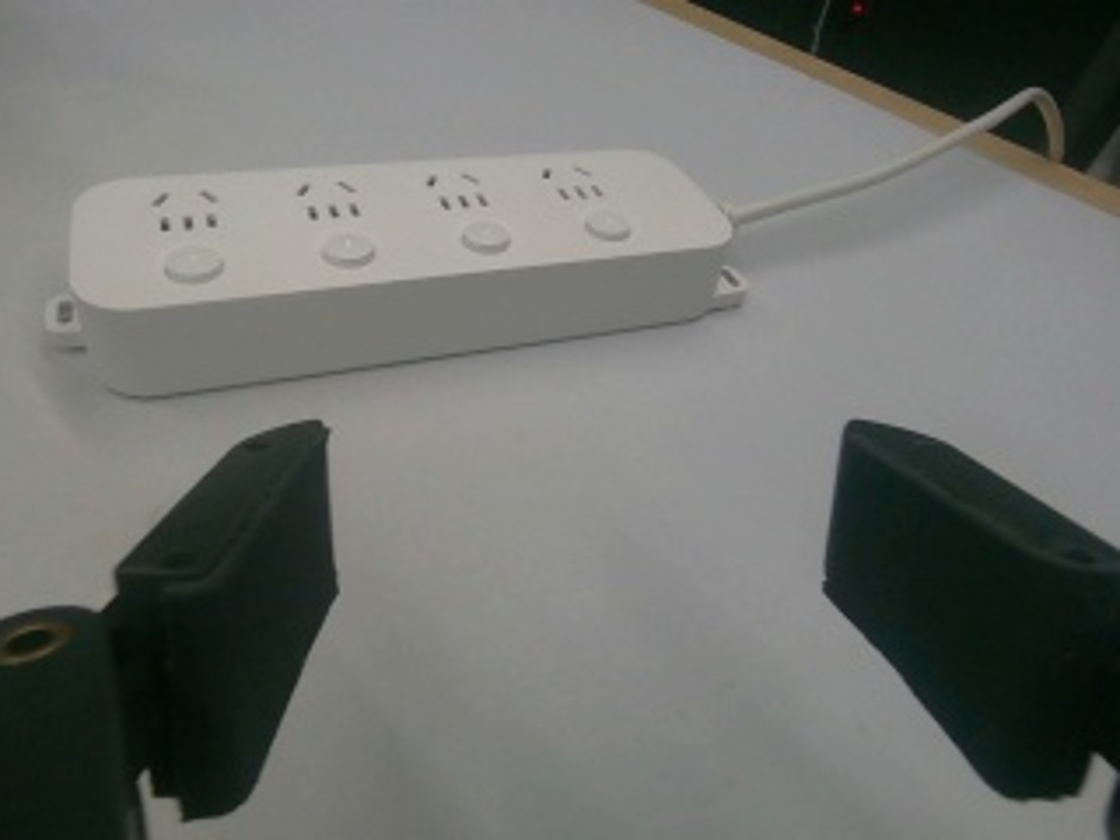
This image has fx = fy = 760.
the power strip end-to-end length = 19.3 cm
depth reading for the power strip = 21.1 cm
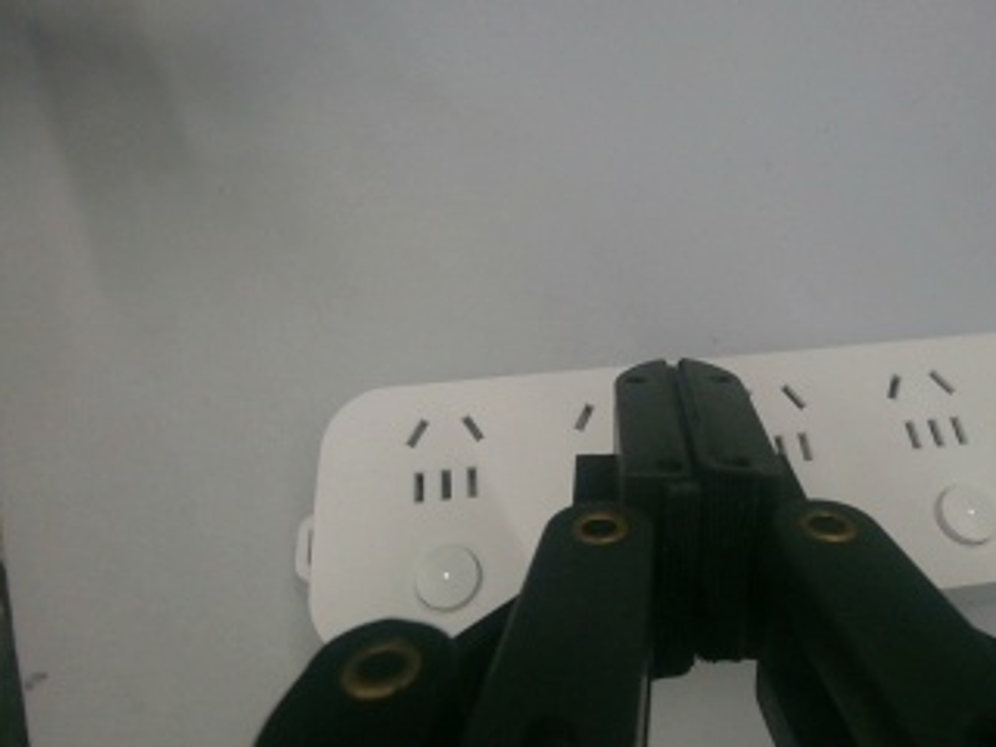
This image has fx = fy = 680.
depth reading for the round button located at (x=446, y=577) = 15.4 cm
